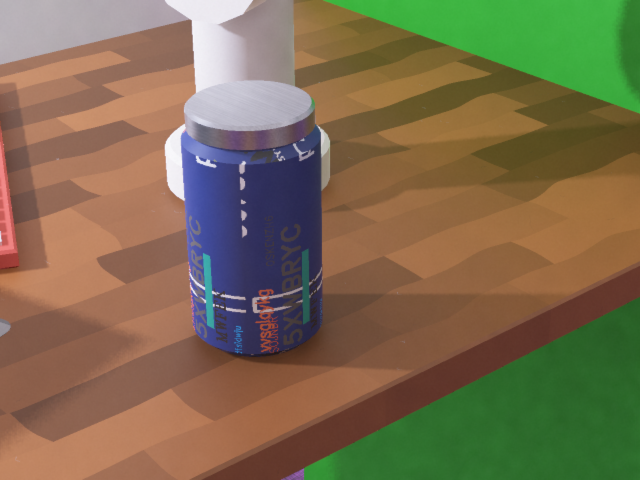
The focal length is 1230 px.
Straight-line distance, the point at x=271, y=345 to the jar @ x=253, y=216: 0.09 m.
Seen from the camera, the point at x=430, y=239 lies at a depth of 0.85 m.
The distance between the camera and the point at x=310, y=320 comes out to 0.73 m.
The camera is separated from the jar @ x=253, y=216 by 0.67 m.
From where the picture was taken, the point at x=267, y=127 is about 0.66 m away.
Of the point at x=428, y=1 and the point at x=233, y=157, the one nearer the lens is the point at x=233, y=157.
